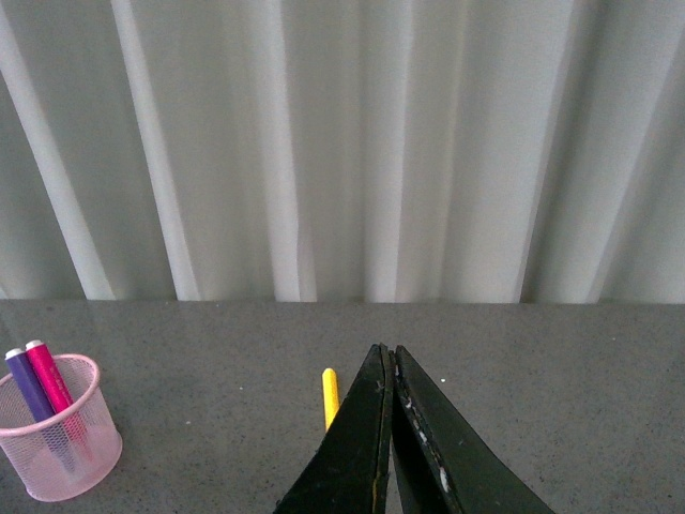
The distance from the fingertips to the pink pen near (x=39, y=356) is 39 cm.
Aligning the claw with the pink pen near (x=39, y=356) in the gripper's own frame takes 28 cm left and 19 cm down.
